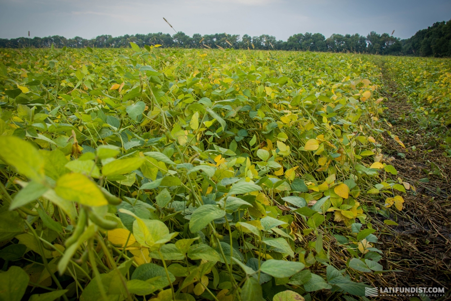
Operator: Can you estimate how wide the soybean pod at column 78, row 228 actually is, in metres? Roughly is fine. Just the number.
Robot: 0.01
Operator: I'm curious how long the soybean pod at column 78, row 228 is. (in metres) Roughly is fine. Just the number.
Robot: 0.05
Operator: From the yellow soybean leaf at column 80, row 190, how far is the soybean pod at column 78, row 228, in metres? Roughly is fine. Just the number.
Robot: 0.04
